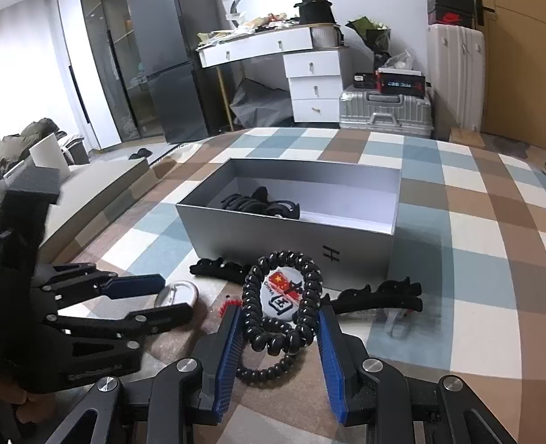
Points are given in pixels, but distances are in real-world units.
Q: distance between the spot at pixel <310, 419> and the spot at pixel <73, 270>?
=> 213 millimeters
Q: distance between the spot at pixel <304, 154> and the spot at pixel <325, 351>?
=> 372 millimeters
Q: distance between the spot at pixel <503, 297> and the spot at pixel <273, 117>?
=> 1771 millimeters
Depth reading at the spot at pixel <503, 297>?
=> 161 millimeters
